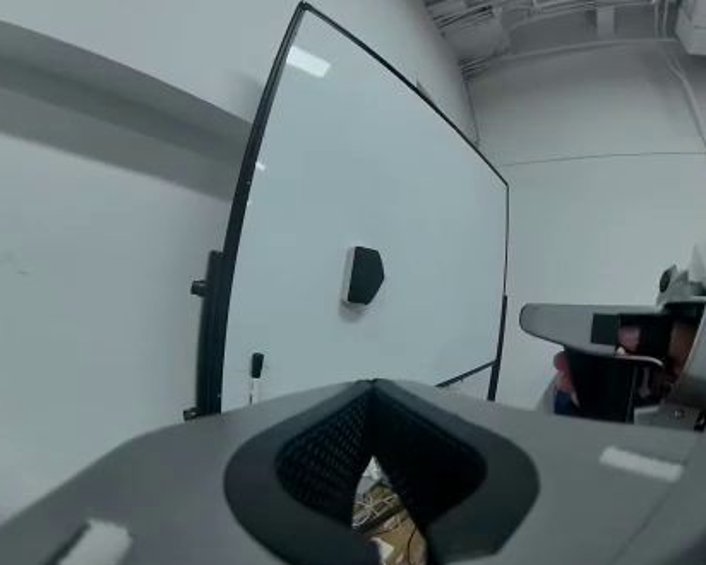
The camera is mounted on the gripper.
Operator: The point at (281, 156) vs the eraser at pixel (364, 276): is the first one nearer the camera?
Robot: Yep
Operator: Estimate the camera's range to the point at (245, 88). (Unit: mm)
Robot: 492mm
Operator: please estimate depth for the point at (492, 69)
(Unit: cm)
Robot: 167.9cm
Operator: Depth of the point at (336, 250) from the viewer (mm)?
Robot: 503mm
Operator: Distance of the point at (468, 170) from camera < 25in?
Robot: Nope
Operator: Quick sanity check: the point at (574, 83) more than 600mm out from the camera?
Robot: Yep
